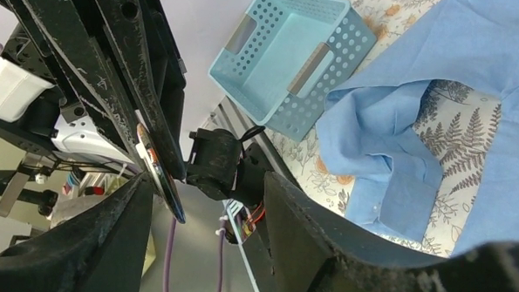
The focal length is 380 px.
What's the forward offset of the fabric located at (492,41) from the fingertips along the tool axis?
The fabric located at (492,41) is 241 mm ahead.

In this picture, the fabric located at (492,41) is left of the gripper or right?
Right, as far as I can tell.

